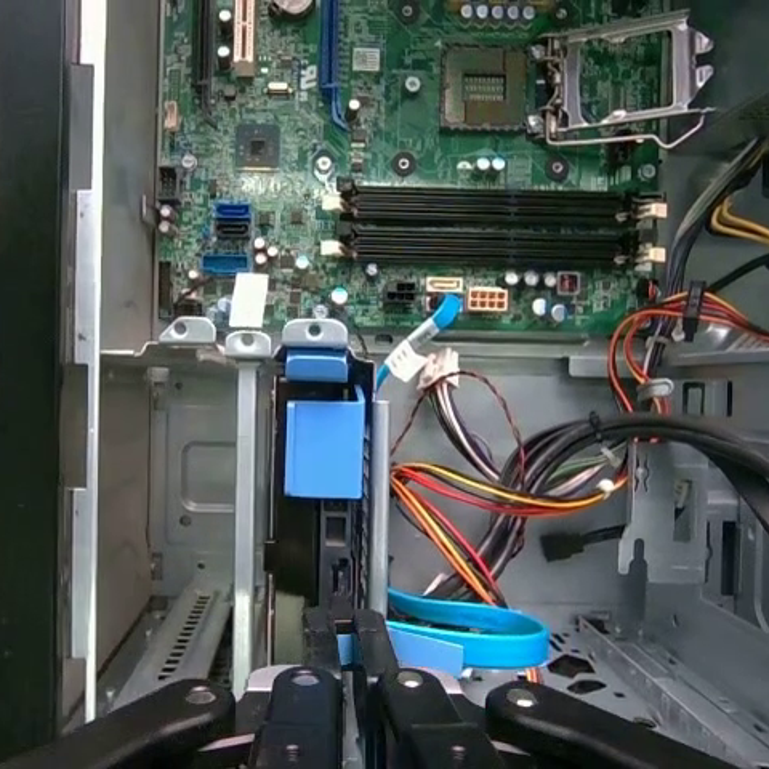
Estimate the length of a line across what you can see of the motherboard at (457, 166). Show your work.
Actual size ≈ 24.1 cm
Edge pixels: (161, 164), (657, 168)
Size in pixels = sqrt((657 - 161)^2 + (168 - 164)^2) = 496 px
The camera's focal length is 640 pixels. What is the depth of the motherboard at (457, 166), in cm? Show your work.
Distance from the camera = focal length * actual size / size in pixels = 640 * 24.1 / 496 = 31.1 cm
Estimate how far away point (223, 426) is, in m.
0.325
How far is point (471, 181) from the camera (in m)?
0.306
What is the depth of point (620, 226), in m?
0.301
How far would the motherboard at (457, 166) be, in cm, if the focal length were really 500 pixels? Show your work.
Distance from the camera = focal length * actual size / size in pixels = 500 * 24.1 / 496 = 24.3 cm
